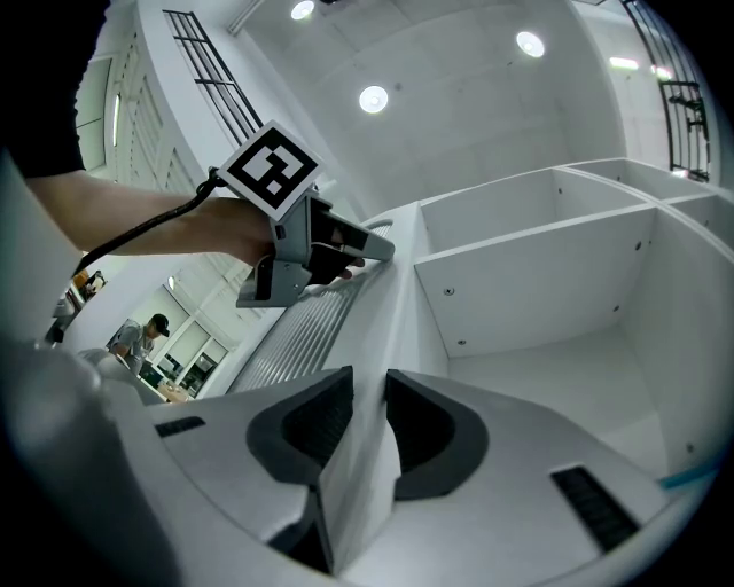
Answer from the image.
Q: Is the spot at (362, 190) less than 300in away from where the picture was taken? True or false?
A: true
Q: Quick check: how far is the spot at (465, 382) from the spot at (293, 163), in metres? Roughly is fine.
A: 0.40m
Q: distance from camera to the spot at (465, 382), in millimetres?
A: 280mm
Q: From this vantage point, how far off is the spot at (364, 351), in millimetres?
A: 134mm
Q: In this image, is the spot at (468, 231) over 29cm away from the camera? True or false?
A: true
